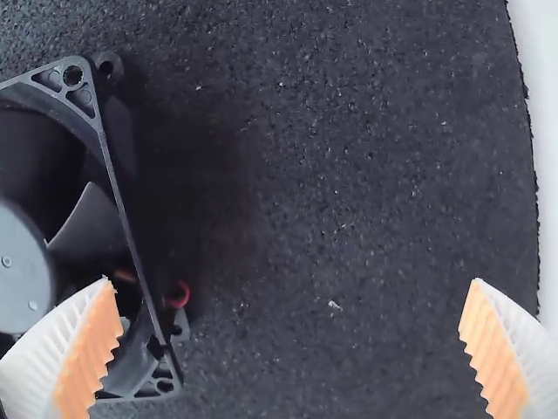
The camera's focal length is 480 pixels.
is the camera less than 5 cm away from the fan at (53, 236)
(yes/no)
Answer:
No
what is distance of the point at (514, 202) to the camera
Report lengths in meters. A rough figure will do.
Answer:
About 0.14 m from the camera.
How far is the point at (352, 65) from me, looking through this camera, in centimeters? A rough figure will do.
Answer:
It's 12 cm away.
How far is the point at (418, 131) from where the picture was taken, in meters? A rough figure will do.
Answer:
It's about 0.13 m away.
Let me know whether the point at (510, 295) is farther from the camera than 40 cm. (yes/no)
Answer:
No
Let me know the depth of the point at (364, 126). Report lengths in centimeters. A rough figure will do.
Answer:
13 cm from the camera.
